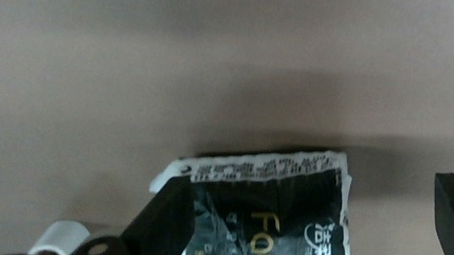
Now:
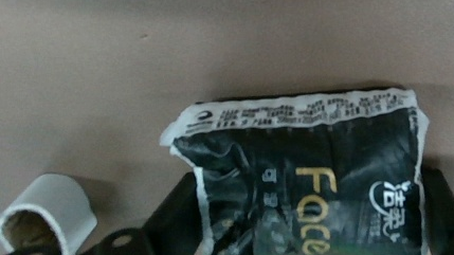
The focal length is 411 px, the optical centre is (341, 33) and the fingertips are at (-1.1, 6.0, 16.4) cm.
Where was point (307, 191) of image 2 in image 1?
[258, 229]
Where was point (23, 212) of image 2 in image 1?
[43, 252]
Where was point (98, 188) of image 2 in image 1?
[100, 230]
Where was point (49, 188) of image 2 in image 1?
[63, 232]
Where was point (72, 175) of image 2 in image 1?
[80, 220]
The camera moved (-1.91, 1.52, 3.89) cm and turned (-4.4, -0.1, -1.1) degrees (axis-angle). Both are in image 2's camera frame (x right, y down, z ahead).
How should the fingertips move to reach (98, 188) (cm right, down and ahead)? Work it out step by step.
Same point in image 1: (100, 230)
Lens distortion: small
With the camera's turn undone = (100, 230) rotated by (4.4, 0.1, 1.1) degrees = (105, 188)
Shift in x = 105 - 98 = 7 px, too small to triangulate
Estimated depth ≈ 15.3 cm
Right of the camera = (x - centre x) * depth / focal length = (98 - 341) * 15.3 / 411 = -9.0 cm
Down from the camera = (y - centre y) * depth / focal length = (188 - 33) * 15.3 / 411 = 5.8 cm
Offset = (right, down, depth) - fingertips = (-9.0, 5.8, 15.3) - (-1.1, 6.0, 16.4) = (-7.9, -0.2, -1.1) cm
Between the fingers? no
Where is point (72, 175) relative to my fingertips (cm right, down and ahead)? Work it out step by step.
Same point in image 1: (80, 220)
Lens distortion: small
With the camera's turn undone = (80, 220) rotated by (4.4, 0.1, 1.1) degrees = (86, 178)
Shift in x = 86 - 72 = 14 px
Pixels from centre = 86 - 341 = -255 px
Depth = (focal length * move right - pixels from centre * move ahead) / shift = (411 * (-1.91) - (-255) * 3.89) / 14 = (-785.01 - (-991.95)) / 14 = 206.94 / 14 = 14.8 cm
Right of the camera = (x - centre x) * depth / focal length = (72 - 341) * 14.8 / 411 = -9.7 cm
Down from the camera = (y - centre y) * depth / focal length = (175 - 33) * 14.8 / 411 = 5.1 cm
Offset = (right, down, depth) - fingertips = (-9.7, 5.1, 14.8) - (-1.1, 6.0, 16.4) = (-8.6, -0.9, -1.6) cm
Between the fingers? no
